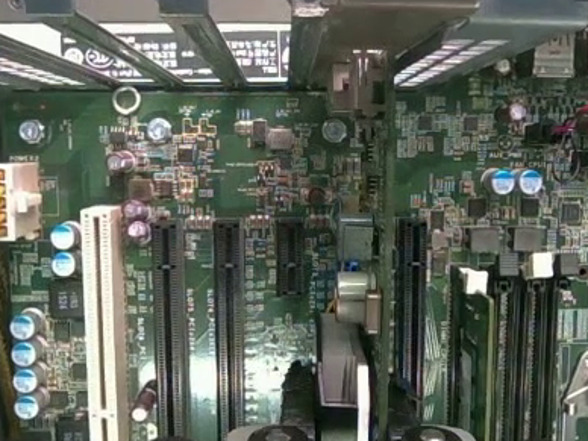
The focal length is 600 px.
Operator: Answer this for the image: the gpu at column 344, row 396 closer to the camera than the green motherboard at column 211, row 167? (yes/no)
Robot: Yes.
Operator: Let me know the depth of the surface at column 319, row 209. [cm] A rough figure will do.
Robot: Roughly 20 centimetres.
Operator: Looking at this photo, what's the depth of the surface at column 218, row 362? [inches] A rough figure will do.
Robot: Roughly 8 inches.
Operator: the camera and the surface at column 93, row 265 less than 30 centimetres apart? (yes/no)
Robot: Yes.
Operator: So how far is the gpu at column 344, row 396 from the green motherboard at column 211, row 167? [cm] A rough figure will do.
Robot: Roughly 10 centimetres.
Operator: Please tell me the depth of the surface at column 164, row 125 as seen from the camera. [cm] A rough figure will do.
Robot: Roughly 20 centimetres.
